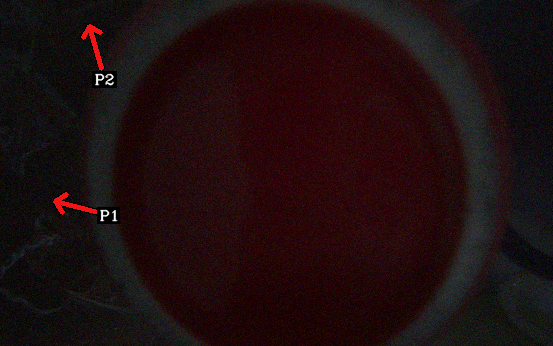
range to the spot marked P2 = 4.5 in
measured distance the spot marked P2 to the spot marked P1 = 4.2 in
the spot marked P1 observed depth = 5.1 in
